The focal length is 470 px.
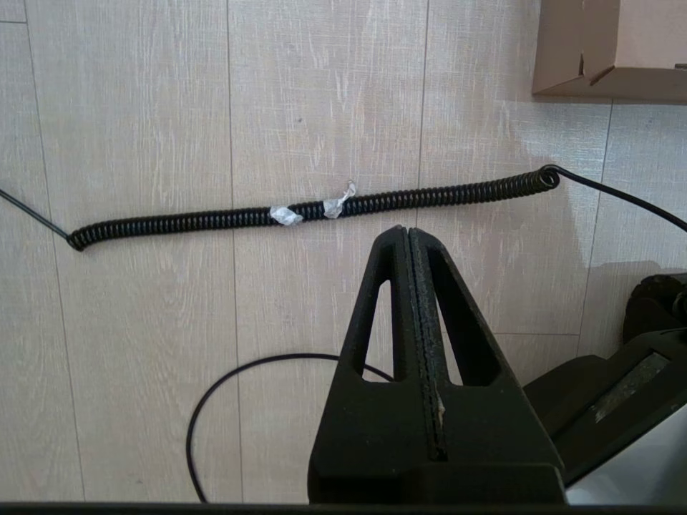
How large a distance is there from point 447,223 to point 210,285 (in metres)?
0.276

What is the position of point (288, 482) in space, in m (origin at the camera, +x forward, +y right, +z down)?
(0.587, -0.070, 0.286)

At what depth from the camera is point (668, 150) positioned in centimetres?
48.0

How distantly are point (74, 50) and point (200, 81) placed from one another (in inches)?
5.08

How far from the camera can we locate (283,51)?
47.7cm

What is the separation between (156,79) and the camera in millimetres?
487

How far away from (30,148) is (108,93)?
0.348 ft

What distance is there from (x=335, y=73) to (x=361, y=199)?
0.132 metres

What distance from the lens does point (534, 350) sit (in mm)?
538

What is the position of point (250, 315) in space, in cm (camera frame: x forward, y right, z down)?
(54.2, -10.7, 6.8)

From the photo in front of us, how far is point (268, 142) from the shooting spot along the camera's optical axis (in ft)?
1.632

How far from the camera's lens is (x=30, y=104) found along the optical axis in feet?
1.633

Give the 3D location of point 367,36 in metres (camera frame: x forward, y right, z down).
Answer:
(0.470, 0.025, -0.225)

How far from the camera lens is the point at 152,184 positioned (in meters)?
0.512

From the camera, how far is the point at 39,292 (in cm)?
54.5

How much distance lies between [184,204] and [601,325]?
0.496 meters

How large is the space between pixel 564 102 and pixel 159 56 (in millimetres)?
422

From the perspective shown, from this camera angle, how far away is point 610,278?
51.4 cm
